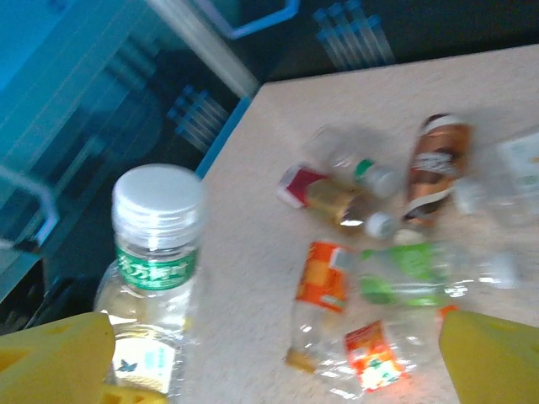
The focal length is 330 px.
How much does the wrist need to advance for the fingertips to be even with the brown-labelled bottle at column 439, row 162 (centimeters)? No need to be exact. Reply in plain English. The approach-axis offset between the TCP and the brown-labelled bottle at column 439, row 162 is 29 cm.
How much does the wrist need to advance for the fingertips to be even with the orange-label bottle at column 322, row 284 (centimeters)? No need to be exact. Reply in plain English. The approach-axis offset between the TCP and the orange-label bottle at column 322, row 284 is 24 cm.
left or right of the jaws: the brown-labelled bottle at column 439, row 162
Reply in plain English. In this image, the brown-labelled bottle at column 439, row 162 sits on the gripper's right.
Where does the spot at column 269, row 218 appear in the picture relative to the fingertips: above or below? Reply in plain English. In the picture, the spot at column 269, row 218 is above the fingertips.
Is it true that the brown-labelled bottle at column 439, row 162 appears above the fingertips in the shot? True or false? True.
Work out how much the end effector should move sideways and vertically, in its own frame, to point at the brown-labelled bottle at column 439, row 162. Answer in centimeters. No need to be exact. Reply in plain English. The sideways and vertical offset from the gripper's axis to the brown-labelled bottle at column 439, row 162 is 19 cm to the right and 5 cm down.
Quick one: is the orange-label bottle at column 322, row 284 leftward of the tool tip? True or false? False.
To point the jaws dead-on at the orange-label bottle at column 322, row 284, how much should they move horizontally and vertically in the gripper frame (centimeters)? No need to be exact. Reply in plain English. Aligning the claw with the orange-label bottle at column 322, row 284 in the gripper frame takes 6 cm to the right and 18 cm down.
